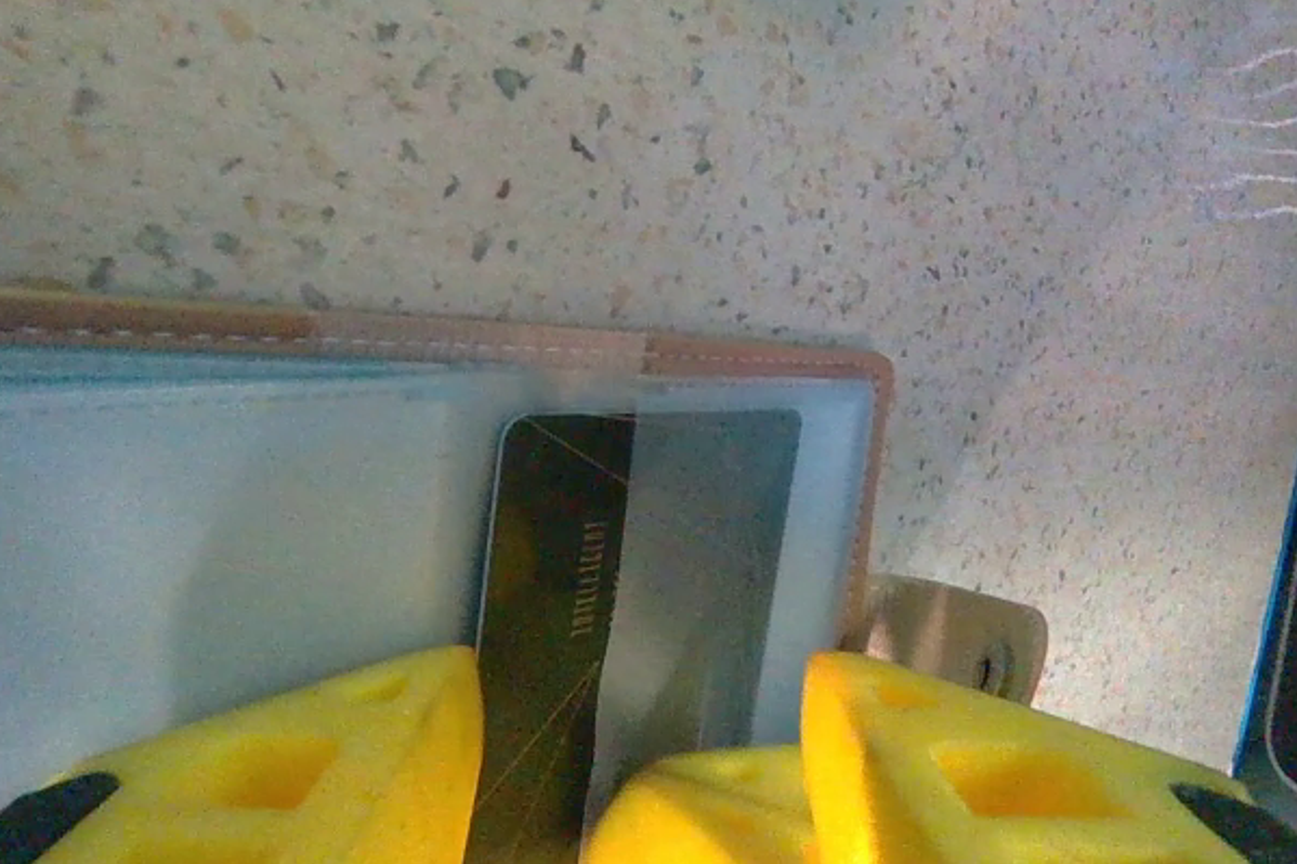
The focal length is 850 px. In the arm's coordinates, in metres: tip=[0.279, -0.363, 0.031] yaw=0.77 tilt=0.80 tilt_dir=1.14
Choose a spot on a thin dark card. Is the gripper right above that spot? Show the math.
Thin dark card: pixel (564, 585)
Spot straight below the gripper: (564, 652)
Offset right in the image: about 0.001 m
Offset up in the image: about 0.009 m
Image right, in the arm's axes = (cos(yaw), sin(yaw)) = (cos(0.77), sin(0.77)) = (0.718, 0.696)
Image up, in the arm's axes = (-sin(yaw), cos(yaw)) = (-0.696, 0.718)
Move = offset right * image right + offset up * image up = 0.001 * (0.718, 0.696) + 0.009 * (-0.696, 0.718) = (-0.006, 0.007) m
Target = tip + move = (0.279, -0.363) + (-0.006, 0.007) = (0.273, -0.356) m
Distance to move = sqrt((-0.006)^2 + 0.007^2) = 0.009 m
Lined up (within 0.02 m)? 0.009 < 0.02, so yes
